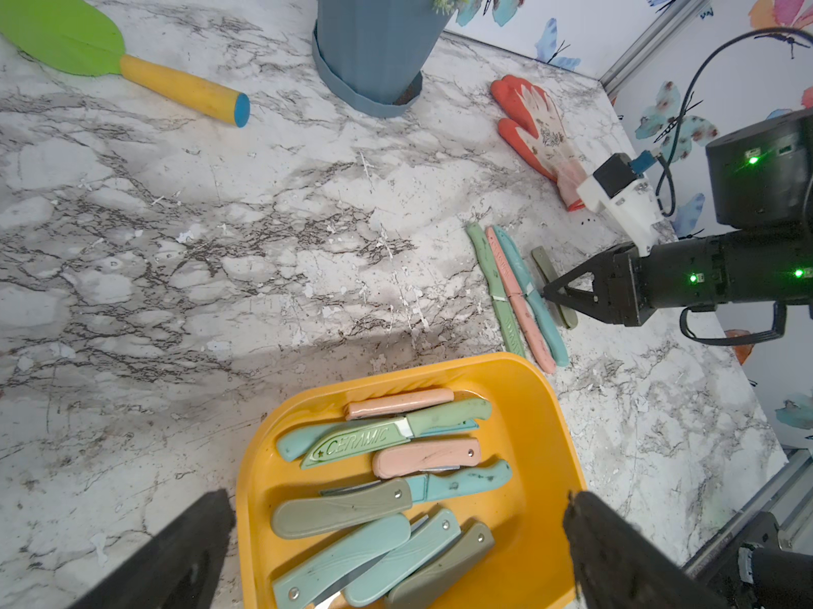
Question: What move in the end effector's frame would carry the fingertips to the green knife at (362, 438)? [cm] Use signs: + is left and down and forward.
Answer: (+2.3, +10.9, +12.8)

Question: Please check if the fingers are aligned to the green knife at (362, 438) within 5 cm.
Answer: No

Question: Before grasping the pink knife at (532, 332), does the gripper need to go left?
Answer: No

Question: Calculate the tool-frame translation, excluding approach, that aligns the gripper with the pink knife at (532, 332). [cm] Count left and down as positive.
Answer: (-15.5, +10.3)

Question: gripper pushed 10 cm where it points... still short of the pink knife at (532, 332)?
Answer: Yes

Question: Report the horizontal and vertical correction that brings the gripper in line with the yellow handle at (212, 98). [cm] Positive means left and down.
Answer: (+15.2, -10.8)

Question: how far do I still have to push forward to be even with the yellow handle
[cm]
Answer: 27.2

